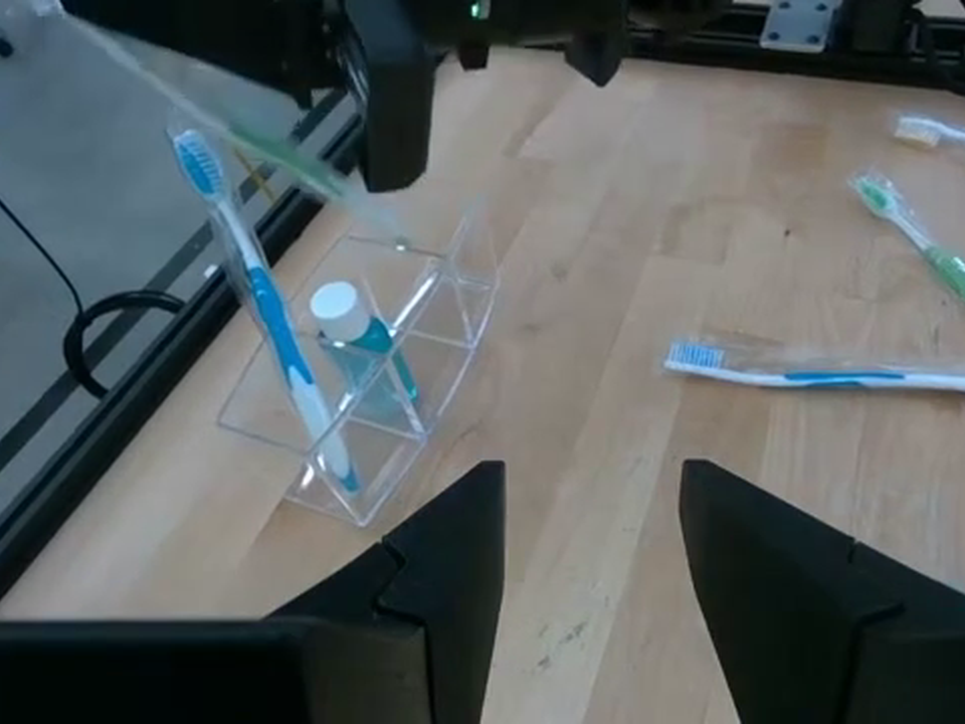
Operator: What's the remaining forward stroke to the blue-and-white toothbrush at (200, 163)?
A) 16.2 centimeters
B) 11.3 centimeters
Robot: A
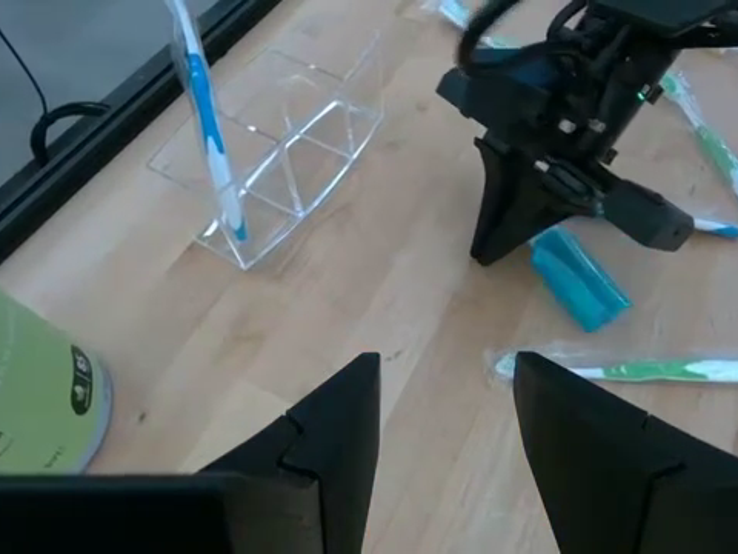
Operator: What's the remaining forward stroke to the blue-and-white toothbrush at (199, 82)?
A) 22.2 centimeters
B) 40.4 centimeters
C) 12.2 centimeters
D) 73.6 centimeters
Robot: A
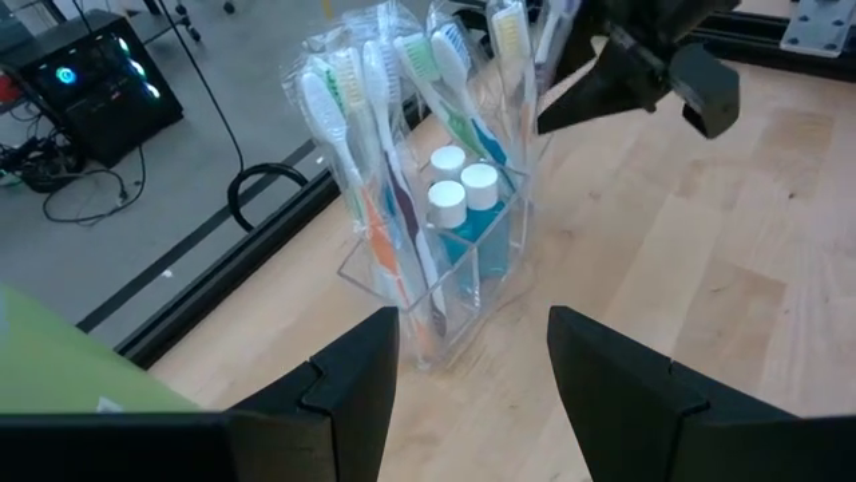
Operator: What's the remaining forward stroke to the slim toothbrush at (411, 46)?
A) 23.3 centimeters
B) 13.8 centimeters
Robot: B
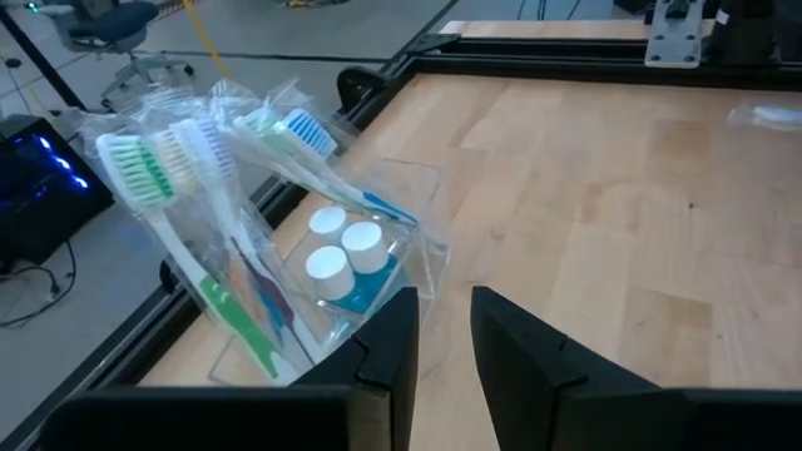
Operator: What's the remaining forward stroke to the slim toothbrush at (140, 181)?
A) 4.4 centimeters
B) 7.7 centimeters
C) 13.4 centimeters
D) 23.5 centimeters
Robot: A
